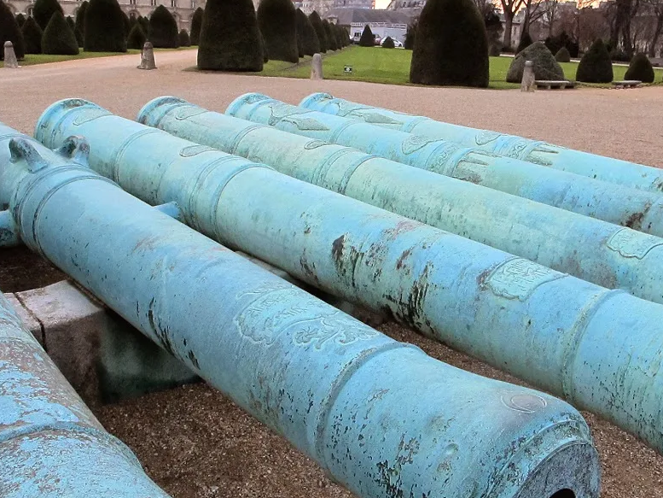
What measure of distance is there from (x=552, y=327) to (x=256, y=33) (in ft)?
60.4

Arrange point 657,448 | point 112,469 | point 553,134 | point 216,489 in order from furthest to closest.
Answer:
1. point 553,134
2. point 216,489
3. point 657,448
4. point 112,469

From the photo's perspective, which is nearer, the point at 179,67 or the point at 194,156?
the point at 194,156

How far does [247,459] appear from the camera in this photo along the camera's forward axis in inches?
126

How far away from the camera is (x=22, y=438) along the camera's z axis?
1644 millimetres

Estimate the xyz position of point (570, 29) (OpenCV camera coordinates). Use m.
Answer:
(17.78, -16.30, 55.25)

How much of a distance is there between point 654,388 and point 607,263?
3.60 feet

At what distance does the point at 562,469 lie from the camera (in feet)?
5.79

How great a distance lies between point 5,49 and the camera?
806 inches

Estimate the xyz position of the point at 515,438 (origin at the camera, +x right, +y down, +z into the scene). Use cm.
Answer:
(43, 44, 170)

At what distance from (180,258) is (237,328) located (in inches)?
22.1

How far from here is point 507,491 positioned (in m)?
1.65

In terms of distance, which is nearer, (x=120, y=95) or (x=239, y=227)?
(x=239, y=227)

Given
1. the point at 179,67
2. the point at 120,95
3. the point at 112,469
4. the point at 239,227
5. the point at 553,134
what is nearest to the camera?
the point at 112,469

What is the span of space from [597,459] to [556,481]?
0.59 ft

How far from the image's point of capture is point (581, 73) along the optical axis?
24.4m

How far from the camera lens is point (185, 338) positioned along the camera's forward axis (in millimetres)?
2762

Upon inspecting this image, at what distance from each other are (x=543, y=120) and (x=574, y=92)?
7.12 metres

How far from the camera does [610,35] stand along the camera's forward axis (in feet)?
160

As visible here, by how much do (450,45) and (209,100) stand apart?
304 inches

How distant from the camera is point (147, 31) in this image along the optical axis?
39.8 meters

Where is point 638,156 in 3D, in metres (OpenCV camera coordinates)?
(4.22, -1.26, 10.12)
